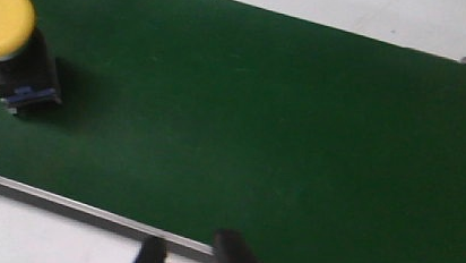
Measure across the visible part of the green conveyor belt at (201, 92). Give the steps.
Actual span ≈ 14.2 cm
Endpoints: (157, 226), (233, 1)
Apparent span = √((233 - 157)² + (226 - 1)²) = 237 px
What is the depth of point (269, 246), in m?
0.29
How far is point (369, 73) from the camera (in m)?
0.32
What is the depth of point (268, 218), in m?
0.29
